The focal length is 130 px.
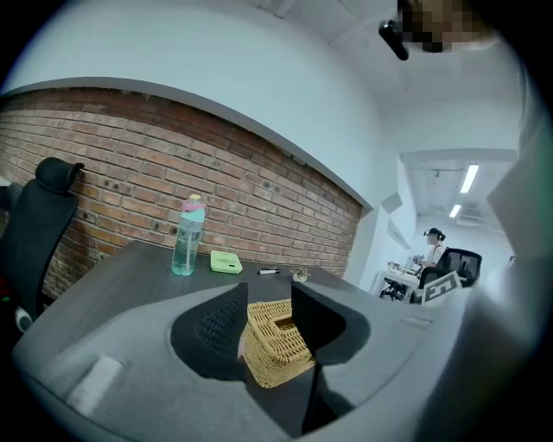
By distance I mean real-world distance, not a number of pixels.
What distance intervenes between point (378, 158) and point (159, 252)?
2.03 metres

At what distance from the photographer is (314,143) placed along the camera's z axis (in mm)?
685

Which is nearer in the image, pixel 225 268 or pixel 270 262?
pixel 225 268

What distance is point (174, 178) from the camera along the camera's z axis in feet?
1.62

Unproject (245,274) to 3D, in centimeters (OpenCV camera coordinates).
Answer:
(-12.9, 24.8, 54.8)

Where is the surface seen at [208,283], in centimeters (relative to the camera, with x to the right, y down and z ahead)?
(-22.3, 22.0, 38.7)

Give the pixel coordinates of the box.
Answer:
(276, 340)

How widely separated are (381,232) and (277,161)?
4.440 feet

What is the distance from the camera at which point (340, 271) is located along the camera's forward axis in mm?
1232

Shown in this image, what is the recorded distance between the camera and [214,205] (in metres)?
0.60

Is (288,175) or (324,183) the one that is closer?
(288,175)

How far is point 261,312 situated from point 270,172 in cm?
67.7

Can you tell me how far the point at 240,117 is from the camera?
49.7cm

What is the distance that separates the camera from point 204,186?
0.57 m

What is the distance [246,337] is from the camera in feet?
0.59

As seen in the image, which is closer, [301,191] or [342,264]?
[301,191]

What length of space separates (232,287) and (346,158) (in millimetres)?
1067

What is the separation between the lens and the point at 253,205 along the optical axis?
2.293ft
